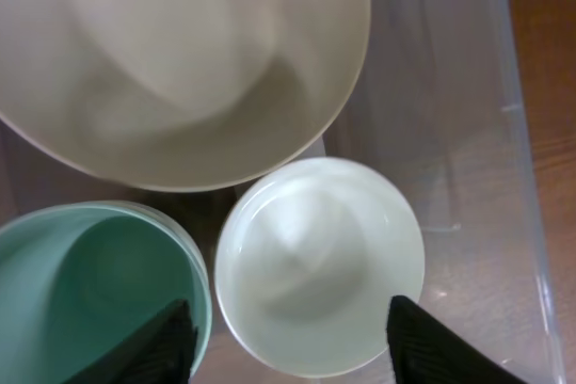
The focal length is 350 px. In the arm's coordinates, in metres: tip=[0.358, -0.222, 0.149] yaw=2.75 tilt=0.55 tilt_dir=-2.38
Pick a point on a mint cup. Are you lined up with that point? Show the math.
Mint cup: at (76, 272)
Spot straight below the gripper: (243, 253)
Error right in the image ~ -0.088 m
Error up in the image ~ -0.004 m
Image right, in the arm's axes = (cos(yaw), sin(yaw)) = (cos(2.75), sin(2.75)) = (-0.924, 0.382)
Image up, in the arm's axes = (-sin(yaw), cos(yaw)) = (-0.382, -0.924)
Move = error right * image right + error up * image up = -0.088 * (-0.924, 0.382) + (-0.004) * (-0.382, -0.924) = (0.083, -0.030) m
Target = tip + move = (0.358, -0.222) + (0.083, -0.030) = (0.441, -0.252) m
Distance to move = sqrt(0.083**2 + (-0.030)**2) = 0.088 m
Lined up (within 0.02 m)? 0.088 >= 0.02, so no
